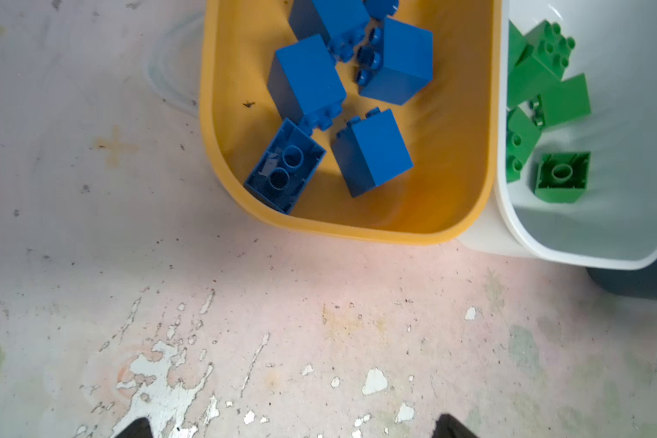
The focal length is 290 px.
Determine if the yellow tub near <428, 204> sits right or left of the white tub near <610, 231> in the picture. Left
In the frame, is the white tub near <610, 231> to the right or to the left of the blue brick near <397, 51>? Right
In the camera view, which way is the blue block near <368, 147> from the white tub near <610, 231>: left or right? Left
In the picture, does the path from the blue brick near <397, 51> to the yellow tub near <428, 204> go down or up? Down
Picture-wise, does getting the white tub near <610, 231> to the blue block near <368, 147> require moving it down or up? Up
